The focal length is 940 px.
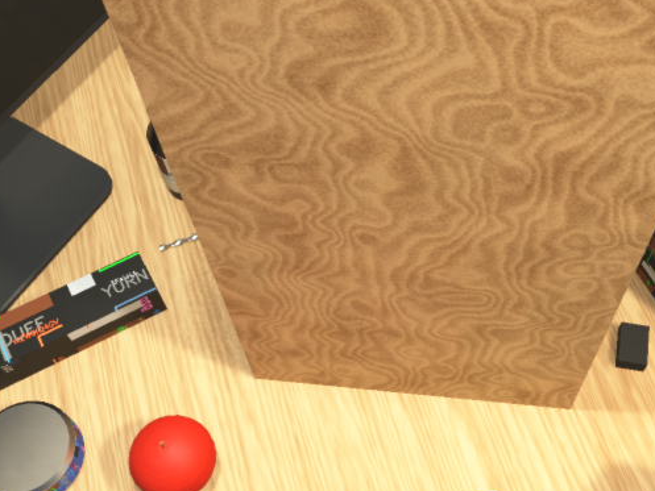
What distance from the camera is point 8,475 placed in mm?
813

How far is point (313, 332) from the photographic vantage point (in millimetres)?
758

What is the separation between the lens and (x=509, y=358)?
75.0 centimetres

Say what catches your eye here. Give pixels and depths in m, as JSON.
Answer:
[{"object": "box", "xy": [48, 329], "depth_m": 0.868}, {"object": "can", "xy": [28, 453], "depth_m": 0.821}]

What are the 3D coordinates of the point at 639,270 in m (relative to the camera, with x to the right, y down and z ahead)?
(0.301, 0.024, 0.884)

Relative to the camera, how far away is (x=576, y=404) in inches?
32.92

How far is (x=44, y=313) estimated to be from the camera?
87.5cm

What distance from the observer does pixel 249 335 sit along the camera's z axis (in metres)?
0.781

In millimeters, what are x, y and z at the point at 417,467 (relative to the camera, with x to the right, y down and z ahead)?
(79, 195, 822)

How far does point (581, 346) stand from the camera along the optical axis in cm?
70.9

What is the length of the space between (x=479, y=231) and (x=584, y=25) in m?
0.194

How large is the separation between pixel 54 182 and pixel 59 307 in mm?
161

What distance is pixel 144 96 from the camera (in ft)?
1.660
